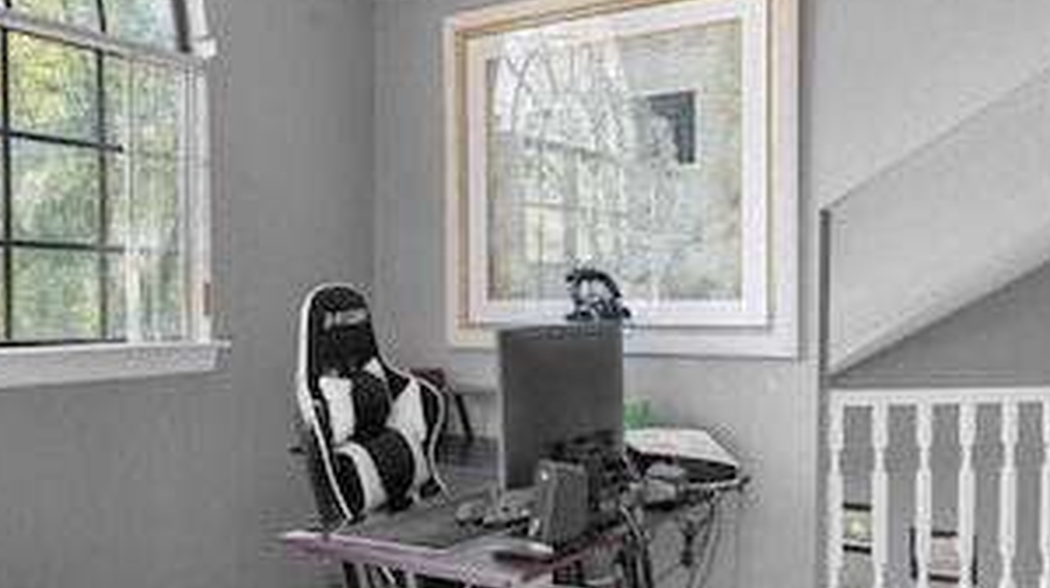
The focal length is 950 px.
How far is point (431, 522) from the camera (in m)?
2.074
